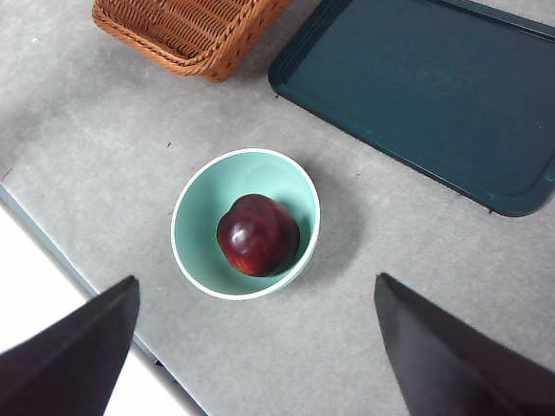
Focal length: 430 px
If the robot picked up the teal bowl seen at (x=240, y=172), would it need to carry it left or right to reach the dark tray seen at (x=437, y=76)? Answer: Right.
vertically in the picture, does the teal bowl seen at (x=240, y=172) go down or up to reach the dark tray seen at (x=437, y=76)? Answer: Up.
